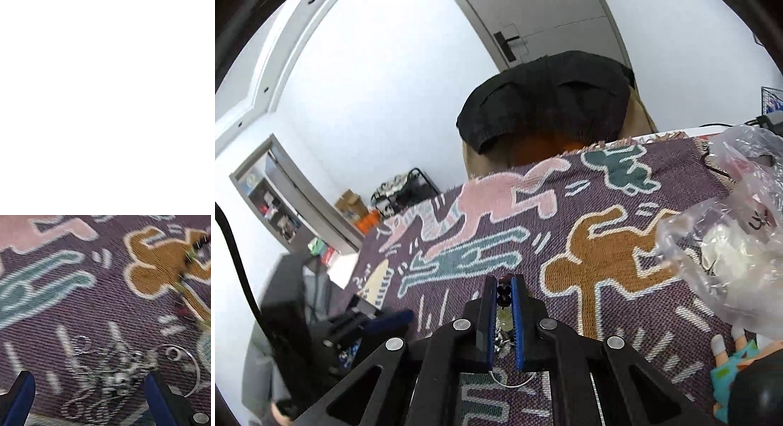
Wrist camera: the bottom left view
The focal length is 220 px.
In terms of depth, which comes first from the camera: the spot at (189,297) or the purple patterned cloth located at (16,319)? The purple patterned cloth located at (16,319).
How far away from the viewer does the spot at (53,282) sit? 0.224m.
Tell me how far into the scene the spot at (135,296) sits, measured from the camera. 0.221m.
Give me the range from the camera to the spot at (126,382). 0.170m.
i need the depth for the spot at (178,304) 0.219m.
